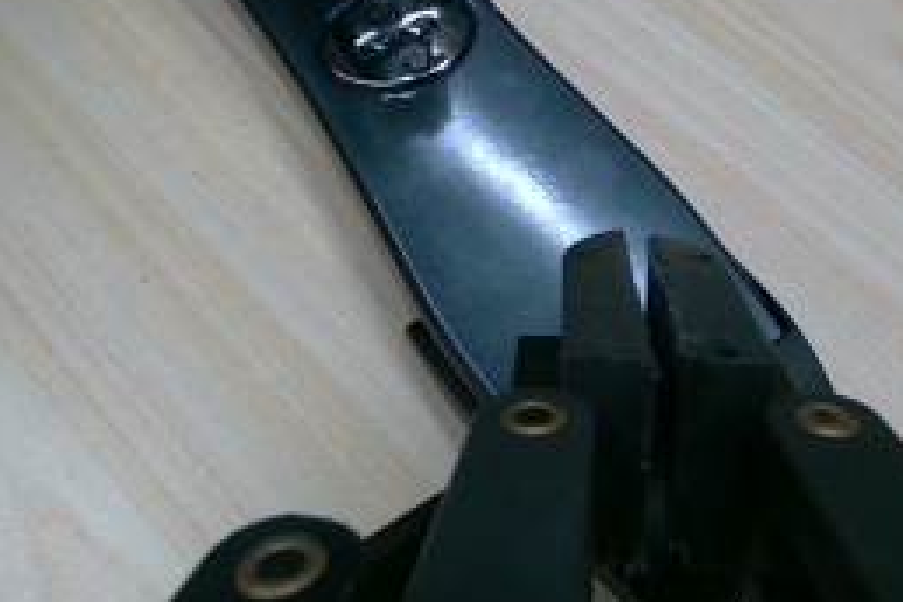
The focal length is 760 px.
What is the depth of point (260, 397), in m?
0.120
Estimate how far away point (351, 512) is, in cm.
11.3
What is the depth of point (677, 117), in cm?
15.3
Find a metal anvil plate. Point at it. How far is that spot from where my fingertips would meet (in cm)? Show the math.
Where the fingertips would meet: pixel (629, 299), depth ≈ 11.2 cm
Metal anvil plate: pixel (393, 36), depth ≈ 13.4 cm
Forward = object depth - fingertip depth = 13.4 - 11.2 = 2.2 cm
Right of the fingertips ≈ -4.0 cm
Down from the fingertips ≈ -4.5 cm
Total distance = √(forward² + right² + down²) = √(2.2² + (-4.0)² + (-4.5)²) = 6.4 cm
